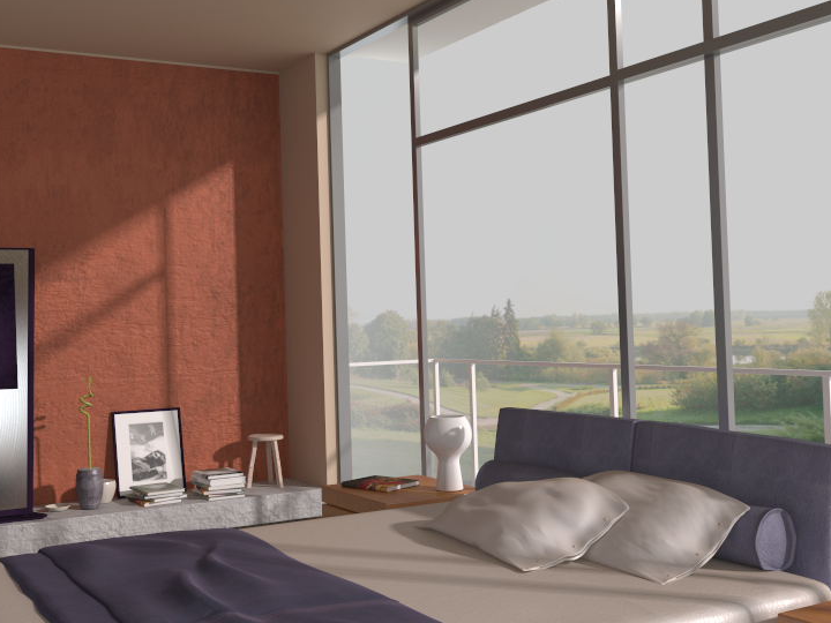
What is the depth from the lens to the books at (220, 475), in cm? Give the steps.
Edges: (191, 477), (244, 473)
True size across the view: about 34.4 cm
Apparent size = sqrt((244 - 191)^2 + (477 - 473)^2) = 53 px
Focal length: about 1020 px
Depth = focal length * true size / apparent size = 1020 * 34.4 / 53 = 662.0 cm
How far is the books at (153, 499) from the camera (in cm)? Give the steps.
Edges: (130, 500), (185, 496)
True size across the view: about 34.8 cm
Apparent size = sqrt((185 - 130)^2 + (500 - 496)^2) = 55 px
Depth = focal length * true size / apparent size = 1020 * 34.8 / 55 = 645.4 cm
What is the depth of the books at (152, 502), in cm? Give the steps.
Edges: (129, 500), (182, 497)
True size across the view: about 33.5 cm
Apparent size = sqrt((182 - 129)^2 + (500 - 497)^2) = 53 px
Depth = focal length * true size / apparent size = 1020 * 33.5 / 53 = 644.7 cm
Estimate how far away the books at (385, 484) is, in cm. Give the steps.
Edges: (343, 481), (415, 486)
True size across the view: about 34.3 cm
Apparent size = sqrt((415 - 343)^2 + (486 - 481)^2) = 72 px
Depth = focal length * true size / apparent size = 1020 * 34.3 / 72 = 485.9 cm
